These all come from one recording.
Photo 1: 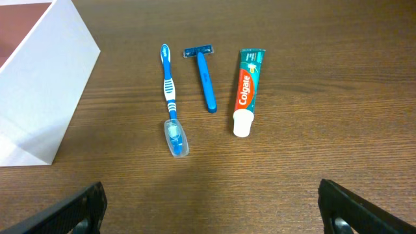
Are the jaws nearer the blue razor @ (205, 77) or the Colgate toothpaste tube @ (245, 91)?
Colgate toothpaste tube
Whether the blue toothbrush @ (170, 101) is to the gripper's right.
No.
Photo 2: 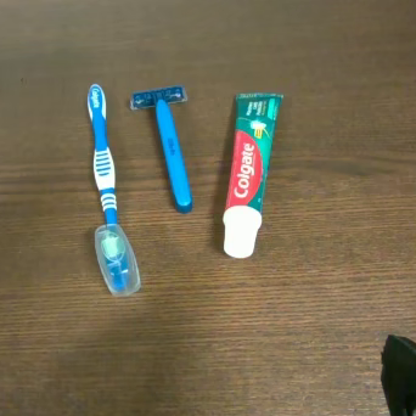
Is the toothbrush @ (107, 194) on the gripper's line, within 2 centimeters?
No.
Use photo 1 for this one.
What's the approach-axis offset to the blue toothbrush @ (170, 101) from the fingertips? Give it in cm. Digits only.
16.3
